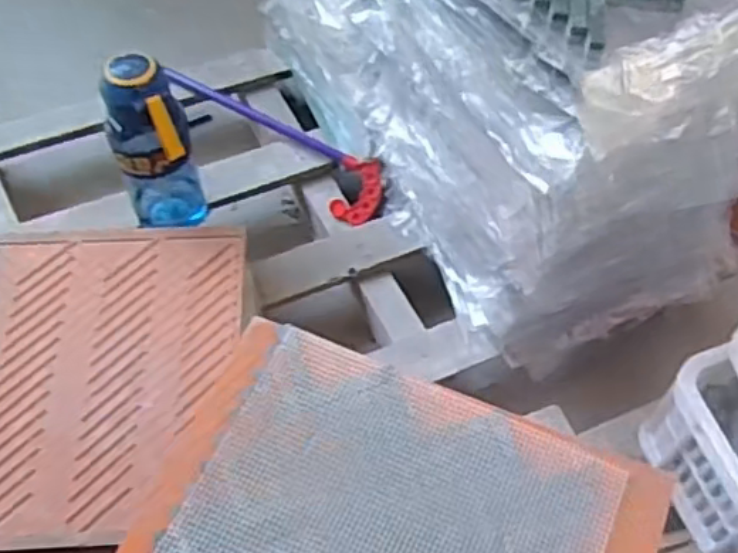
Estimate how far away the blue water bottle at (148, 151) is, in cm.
84.8
